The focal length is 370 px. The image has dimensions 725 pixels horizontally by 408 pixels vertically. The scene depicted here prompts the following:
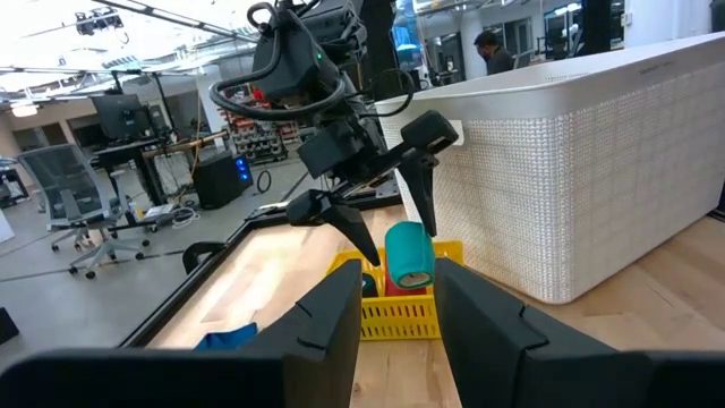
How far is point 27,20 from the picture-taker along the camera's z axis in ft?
14.63

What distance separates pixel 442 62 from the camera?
4.93 meters

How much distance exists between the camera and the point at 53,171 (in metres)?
2.81

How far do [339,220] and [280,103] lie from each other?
0.405 feet

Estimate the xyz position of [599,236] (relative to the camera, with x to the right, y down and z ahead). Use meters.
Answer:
(0.231, 0.028, 0.359)

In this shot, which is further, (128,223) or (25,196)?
(25,196)

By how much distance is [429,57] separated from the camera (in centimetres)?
487.5

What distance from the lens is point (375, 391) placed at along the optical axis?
30.7 centimetres

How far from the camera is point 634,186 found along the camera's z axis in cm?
36.3

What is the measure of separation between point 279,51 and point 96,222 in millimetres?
3440

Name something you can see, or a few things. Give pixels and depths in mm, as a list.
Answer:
- teal bandage roll (409, 254): 348 mm

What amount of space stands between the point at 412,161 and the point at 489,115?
0.08 m

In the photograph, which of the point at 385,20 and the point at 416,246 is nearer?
the point at 416,246

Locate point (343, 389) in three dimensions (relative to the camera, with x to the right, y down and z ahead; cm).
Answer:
(-0.5, 3.7, 7.6)

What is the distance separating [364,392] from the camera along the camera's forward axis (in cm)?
30.9

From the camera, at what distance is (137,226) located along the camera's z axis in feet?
12.94

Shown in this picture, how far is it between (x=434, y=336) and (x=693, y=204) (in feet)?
1.15

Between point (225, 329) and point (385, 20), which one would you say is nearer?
point (225, 329)
